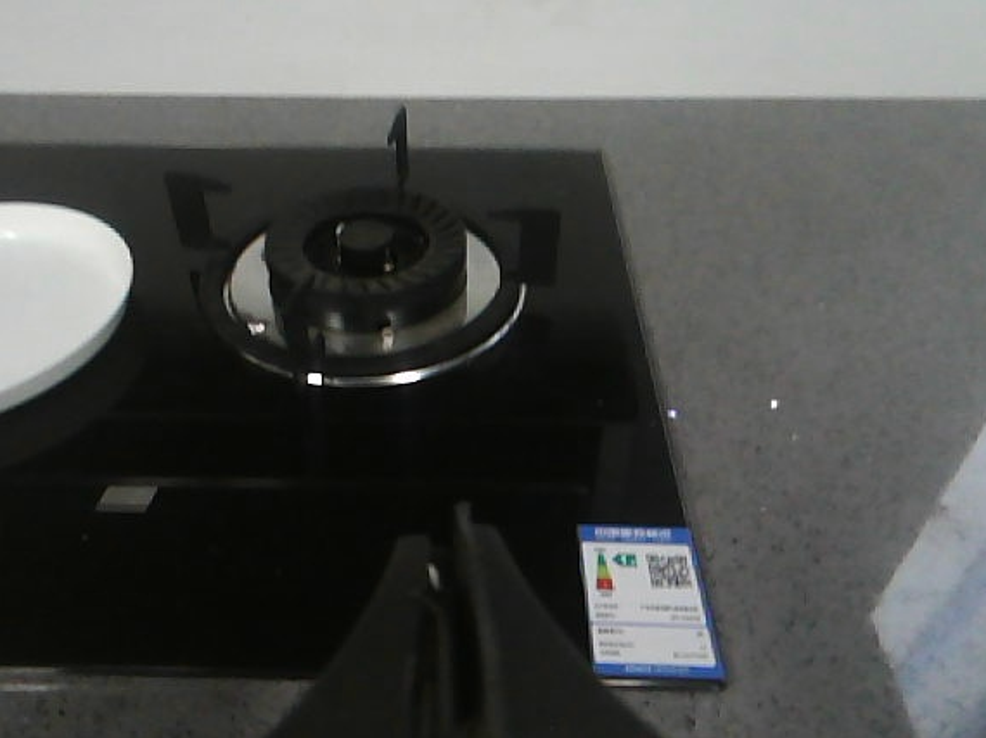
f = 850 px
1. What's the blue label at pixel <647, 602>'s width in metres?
The blue label at pixel <647, 602> is roughly 0.047 m across.
